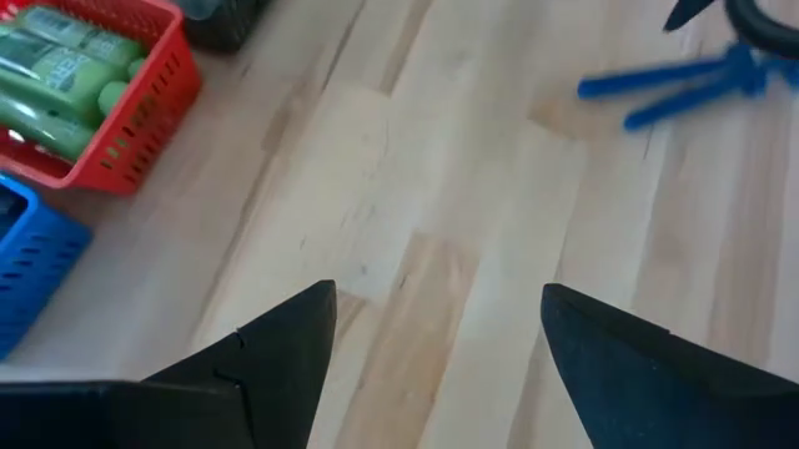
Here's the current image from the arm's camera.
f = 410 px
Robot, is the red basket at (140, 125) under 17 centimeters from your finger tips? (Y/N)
N.
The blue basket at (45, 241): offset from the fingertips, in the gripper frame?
Left: 20.0 centimeters, down: 2.4 centimeters and forward: 10.0 centimeters.
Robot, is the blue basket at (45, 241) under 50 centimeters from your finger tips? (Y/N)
Y.
